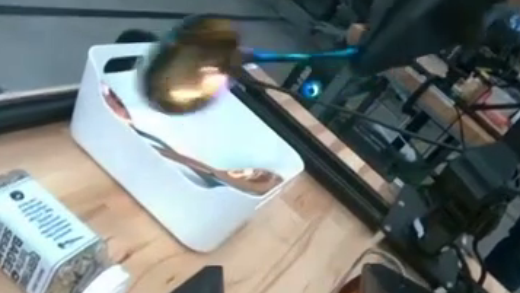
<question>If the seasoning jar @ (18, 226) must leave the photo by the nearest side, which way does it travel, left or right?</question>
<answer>Left</answer>
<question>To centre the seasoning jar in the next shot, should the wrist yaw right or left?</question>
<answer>Left</answer>
